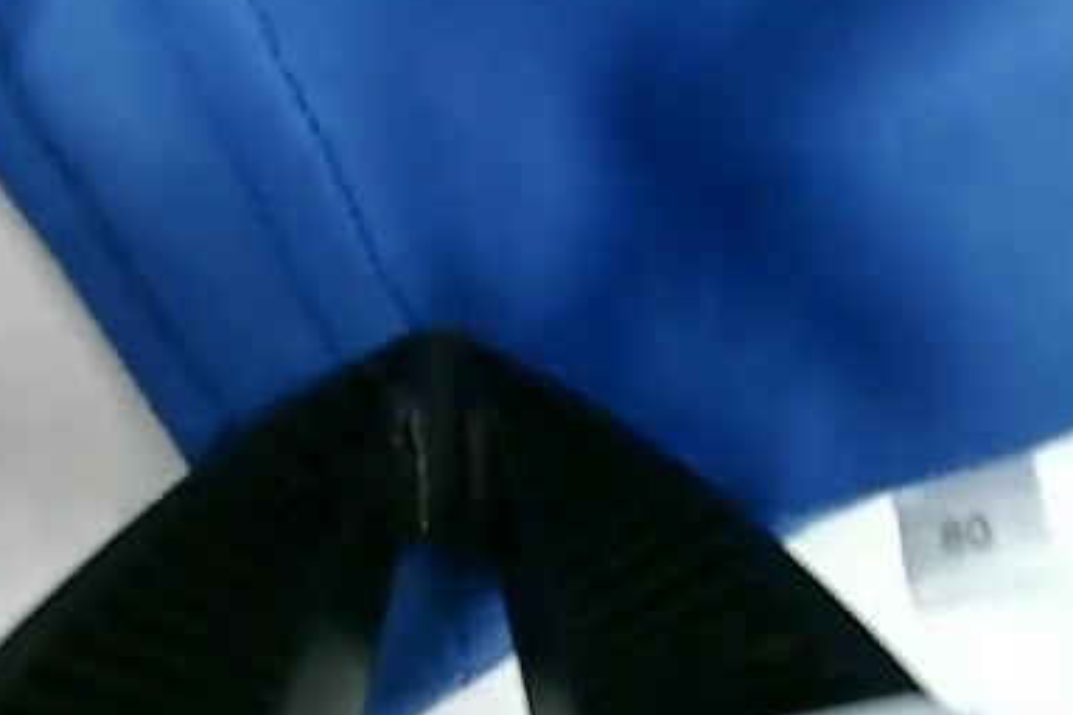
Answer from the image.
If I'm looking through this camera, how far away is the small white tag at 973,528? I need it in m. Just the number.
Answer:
0.140
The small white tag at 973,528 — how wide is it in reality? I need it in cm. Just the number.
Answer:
1.6
